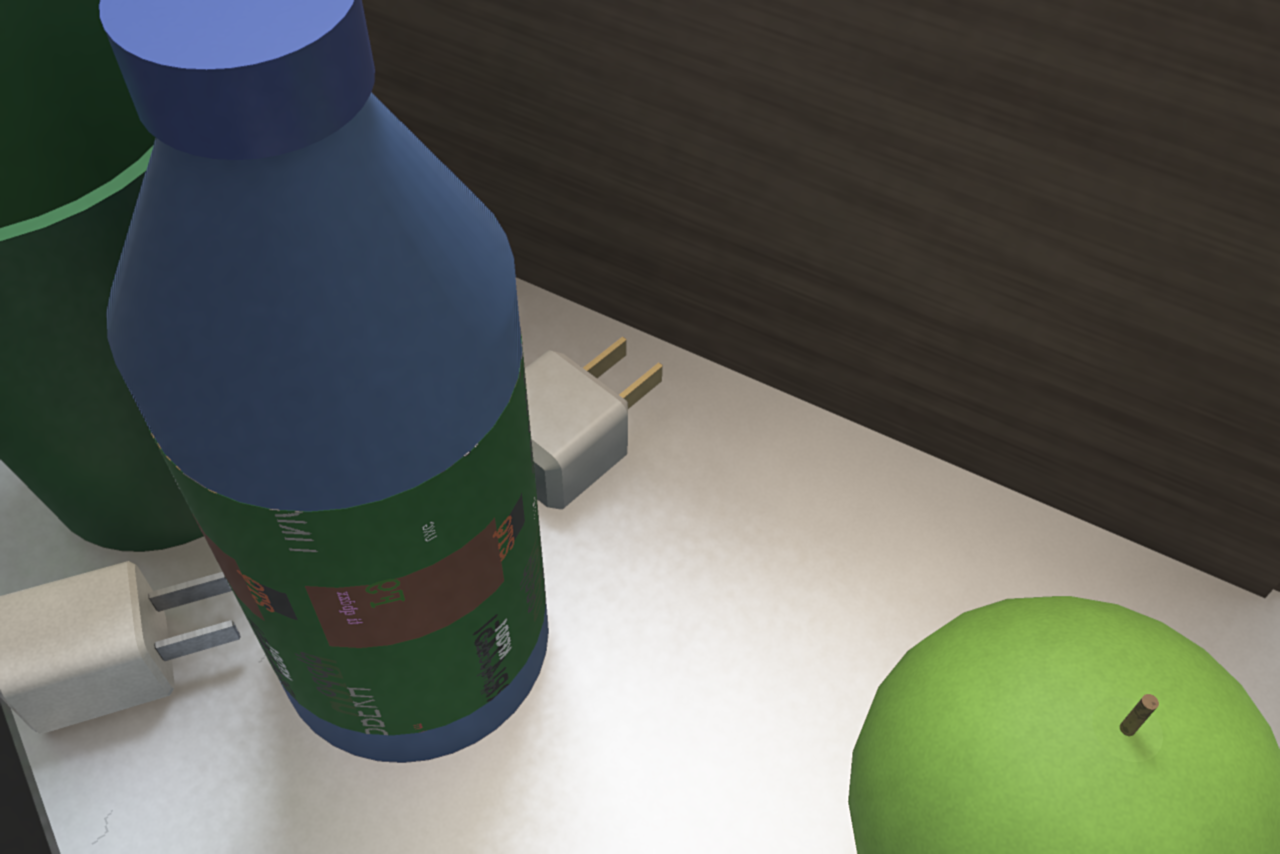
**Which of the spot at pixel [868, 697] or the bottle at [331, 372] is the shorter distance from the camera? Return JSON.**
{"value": "bottle at [331, 372]"}

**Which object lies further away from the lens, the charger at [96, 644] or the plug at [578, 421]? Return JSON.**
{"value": "plug"}

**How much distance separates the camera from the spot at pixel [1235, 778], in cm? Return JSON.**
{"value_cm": 18.7}

